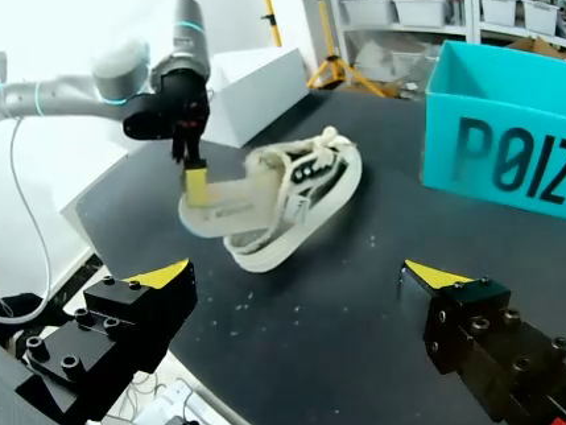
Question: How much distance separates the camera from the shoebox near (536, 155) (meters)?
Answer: 0.232

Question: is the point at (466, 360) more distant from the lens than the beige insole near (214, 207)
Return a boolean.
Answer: false

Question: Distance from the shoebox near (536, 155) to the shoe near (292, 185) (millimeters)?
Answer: 322

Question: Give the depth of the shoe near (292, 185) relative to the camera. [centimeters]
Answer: 34.7

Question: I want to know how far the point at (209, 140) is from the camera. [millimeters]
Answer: 664

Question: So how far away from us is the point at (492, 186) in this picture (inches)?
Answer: 12.1

